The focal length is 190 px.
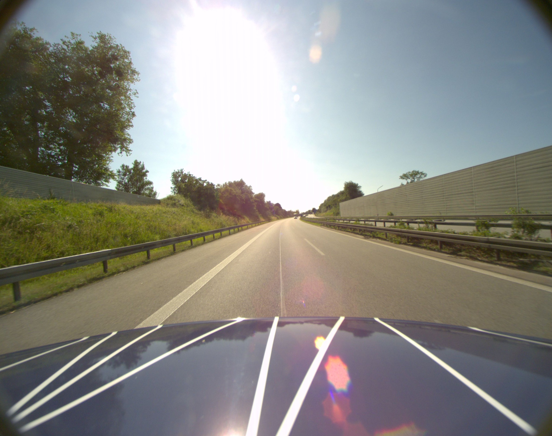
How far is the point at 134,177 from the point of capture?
4721 cm

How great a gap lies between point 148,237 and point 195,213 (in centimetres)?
1413

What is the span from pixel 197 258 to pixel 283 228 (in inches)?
713

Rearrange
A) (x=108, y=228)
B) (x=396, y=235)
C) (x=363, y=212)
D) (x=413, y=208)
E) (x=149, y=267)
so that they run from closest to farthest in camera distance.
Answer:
(x=149, y=267) < (x=396, y=235) < (x=108, y=228) < (x=413, y=208) < (x=363, y=212)

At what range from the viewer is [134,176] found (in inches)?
1861

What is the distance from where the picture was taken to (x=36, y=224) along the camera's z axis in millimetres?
7894

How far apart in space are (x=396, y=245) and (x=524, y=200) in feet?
61.0

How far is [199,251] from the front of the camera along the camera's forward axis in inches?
392

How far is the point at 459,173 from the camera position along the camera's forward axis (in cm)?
2418

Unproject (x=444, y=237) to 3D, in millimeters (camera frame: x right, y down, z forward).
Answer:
(6051, 637, 6997)

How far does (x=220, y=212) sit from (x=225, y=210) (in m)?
6.51

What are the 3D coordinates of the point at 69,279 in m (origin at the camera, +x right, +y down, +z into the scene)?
(-7.04, 2.01, 6.59)

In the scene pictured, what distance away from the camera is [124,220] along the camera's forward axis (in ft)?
43.1

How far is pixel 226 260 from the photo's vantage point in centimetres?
783

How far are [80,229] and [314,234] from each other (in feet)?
49.1

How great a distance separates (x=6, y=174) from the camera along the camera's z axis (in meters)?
9.98

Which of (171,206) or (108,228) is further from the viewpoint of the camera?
(171,206)

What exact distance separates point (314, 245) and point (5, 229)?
12939 millimetres

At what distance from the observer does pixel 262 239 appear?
14839 millimetres

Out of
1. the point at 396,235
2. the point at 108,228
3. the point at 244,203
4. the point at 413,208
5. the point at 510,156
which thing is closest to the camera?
the point at 396,235

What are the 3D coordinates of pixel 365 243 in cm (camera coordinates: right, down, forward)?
(509, 136, 1114)

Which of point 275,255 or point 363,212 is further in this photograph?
point 363,212

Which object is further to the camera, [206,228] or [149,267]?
[206,228]
